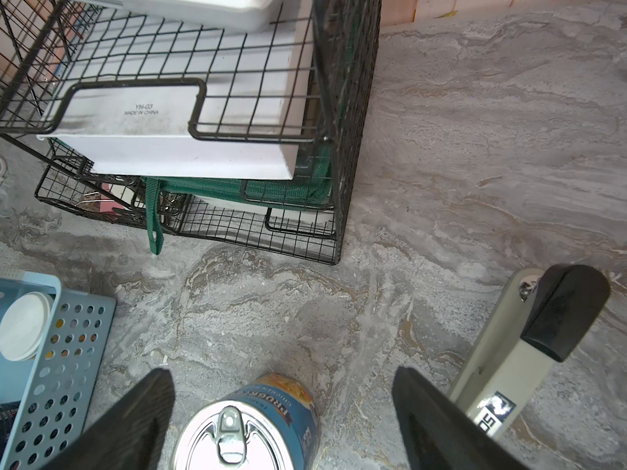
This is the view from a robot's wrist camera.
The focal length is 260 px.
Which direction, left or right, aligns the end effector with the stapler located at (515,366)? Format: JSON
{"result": "right"}
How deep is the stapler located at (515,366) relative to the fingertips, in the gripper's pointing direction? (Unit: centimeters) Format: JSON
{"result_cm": 6.8}
